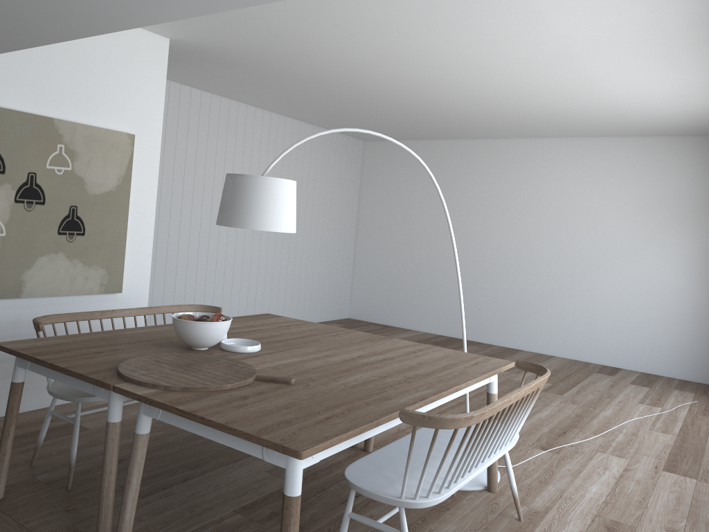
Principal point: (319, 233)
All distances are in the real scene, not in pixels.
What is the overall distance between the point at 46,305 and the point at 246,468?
1.86m

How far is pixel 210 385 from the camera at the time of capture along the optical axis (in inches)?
96.0

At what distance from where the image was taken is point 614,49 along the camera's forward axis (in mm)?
4315

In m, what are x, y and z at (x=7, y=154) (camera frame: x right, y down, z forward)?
(-1.99, -0.50, 3.91)

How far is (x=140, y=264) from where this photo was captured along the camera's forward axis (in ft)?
16.1

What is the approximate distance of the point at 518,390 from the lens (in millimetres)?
2610

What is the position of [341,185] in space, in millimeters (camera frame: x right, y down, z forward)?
(341, -730, 9332)

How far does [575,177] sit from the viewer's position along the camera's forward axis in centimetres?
788

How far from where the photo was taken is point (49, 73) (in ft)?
13.6

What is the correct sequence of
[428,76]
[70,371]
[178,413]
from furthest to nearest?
[428,76] → [70,371] → [178,413]

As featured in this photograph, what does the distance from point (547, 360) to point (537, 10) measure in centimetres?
510

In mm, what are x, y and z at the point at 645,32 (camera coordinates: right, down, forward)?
(2090, -1289, 3924)

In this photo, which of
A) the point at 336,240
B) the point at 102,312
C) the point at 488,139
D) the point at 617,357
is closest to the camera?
the point at 102,312

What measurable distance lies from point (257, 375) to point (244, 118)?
5276 millimetres

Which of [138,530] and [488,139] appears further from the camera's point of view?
[488,139]

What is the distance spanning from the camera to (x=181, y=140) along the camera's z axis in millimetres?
6695

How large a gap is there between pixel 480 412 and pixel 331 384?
0.70m

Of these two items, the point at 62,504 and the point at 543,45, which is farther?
the point at 543,45

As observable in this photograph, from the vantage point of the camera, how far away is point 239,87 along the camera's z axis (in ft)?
21.6

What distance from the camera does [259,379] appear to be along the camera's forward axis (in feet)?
8.66

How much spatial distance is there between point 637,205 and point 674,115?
5.06ft

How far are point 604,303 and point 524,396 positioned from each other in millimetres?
5582

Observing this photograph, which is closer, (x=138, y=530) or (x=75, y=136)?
(x=138, y=530)
